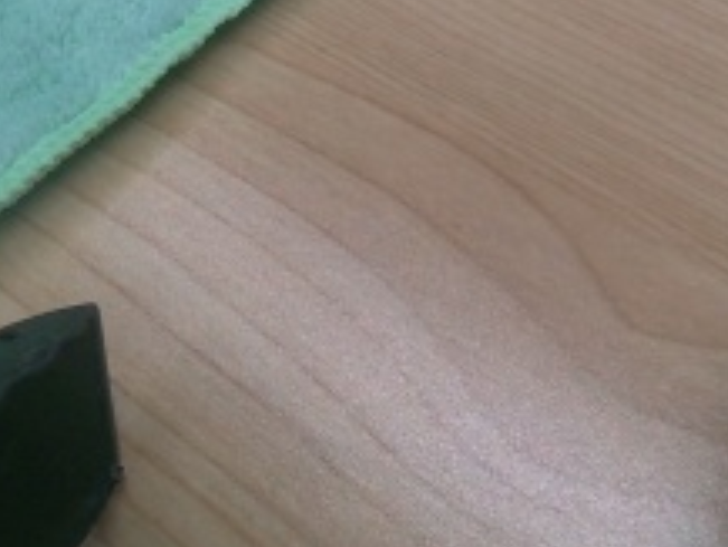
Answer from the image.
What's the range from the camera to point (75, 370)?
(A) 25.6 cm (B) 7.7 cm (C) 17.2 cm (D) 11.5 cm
(B) 7.7 cm
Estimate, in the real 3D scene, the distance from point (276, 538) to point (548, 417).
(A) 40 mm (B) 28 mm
(A) 40 mm
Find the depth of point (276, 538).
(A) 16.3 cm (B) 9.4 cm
(B) 9.4 cm
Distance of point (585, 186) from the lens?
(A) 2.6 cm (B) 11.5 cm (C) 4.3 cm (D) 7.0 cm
(B) 11.5 cm
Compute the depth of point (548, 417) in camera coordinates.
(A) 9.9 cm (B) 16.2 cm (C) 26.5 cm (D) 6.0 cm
(A) 9.9 cm
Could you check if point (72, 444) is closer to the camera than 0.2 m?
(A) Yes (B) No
(A) Yes
